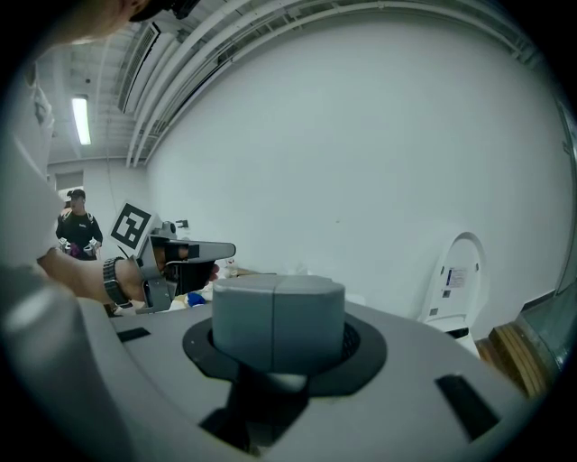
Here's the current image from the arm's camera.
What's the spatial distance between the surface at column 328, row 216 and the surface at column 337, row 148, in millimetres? 365
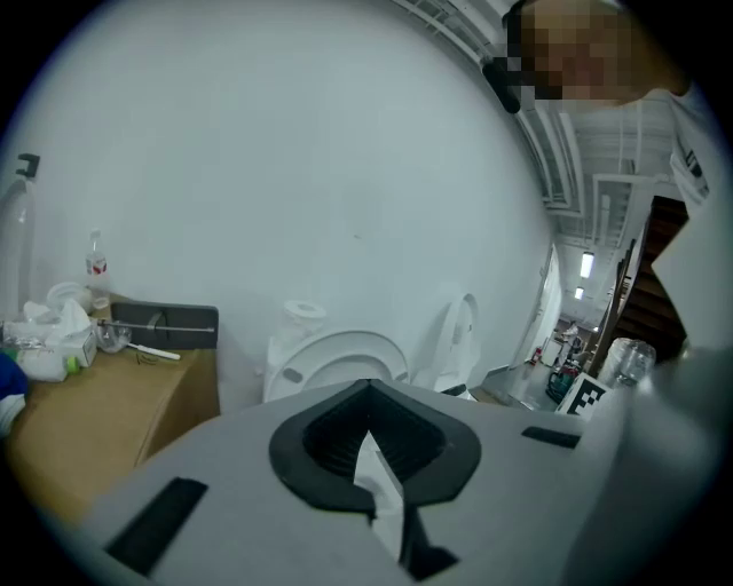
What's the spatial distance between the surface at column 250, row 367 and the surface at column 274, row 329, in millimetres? 187
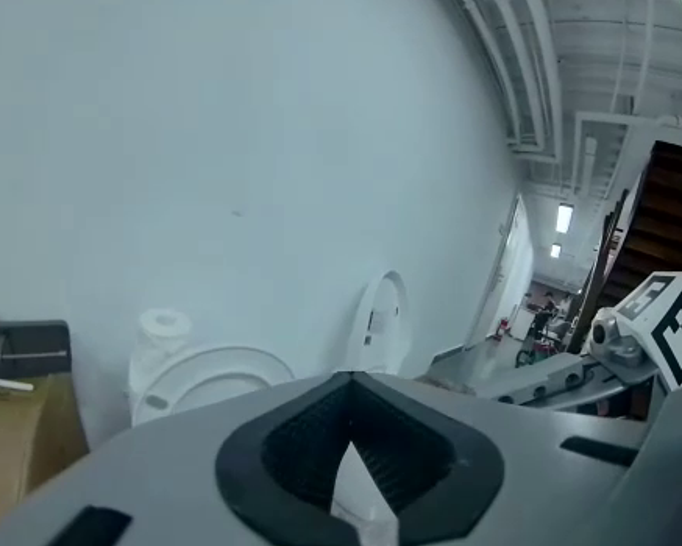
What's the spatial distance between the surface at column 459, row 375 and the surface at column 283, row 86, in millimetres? 2549
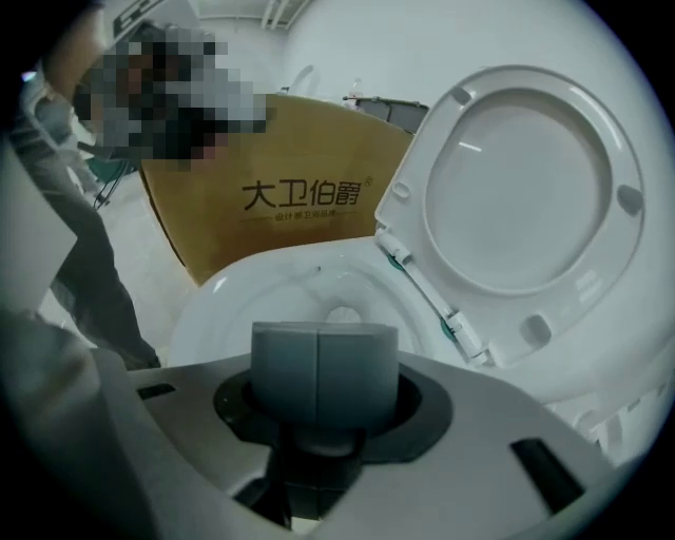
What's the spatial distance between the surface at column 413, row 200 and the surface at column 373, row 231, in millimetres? 392
